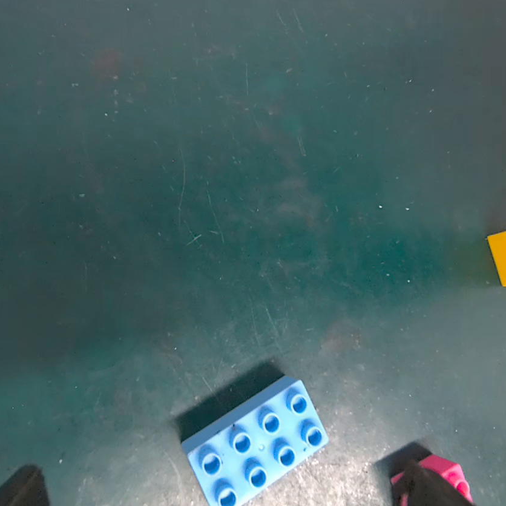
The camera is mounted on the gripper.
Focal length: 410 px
**Question:** how long is the thing, the long blue plastic brick
**Answer:** 6.1 centimeters

**Question:** Can you tell how far the long blue plastic brick is from the camera?
**Answer:** 18.5 centimeters

